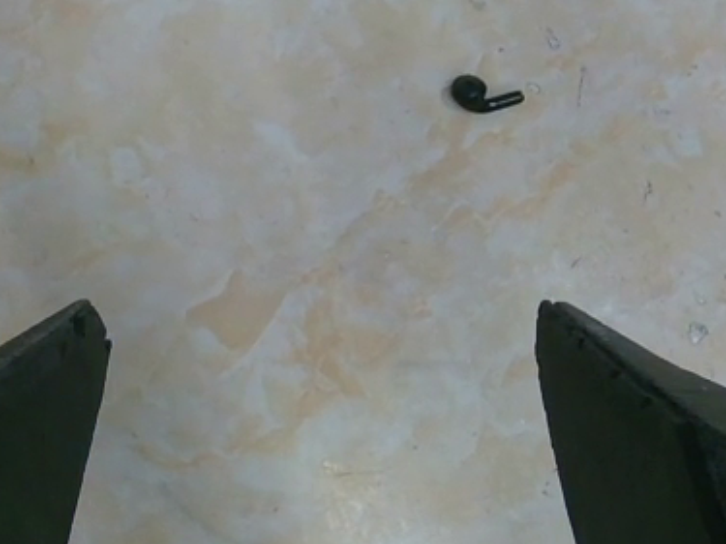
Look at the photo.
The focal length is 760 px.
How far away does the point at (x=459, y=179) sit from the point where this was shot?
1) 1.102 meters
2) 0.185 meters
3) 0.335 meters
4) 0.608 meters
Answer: 3
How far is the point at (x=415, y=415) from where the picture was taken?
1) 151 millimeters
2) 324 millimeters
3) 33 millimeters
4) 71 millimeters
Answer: 2
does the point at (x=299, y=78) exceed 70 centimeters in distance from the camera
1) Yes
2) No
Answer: 2
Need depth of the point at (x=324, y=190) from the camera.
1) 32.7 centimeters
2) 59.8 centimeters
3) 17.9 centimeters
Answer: 1
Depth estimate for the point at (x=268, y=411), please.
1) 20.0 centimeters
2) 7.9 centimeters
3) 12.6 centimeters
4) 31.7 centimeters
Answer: 4
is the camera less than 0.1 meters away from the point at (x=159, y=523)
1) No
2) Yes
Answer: 1
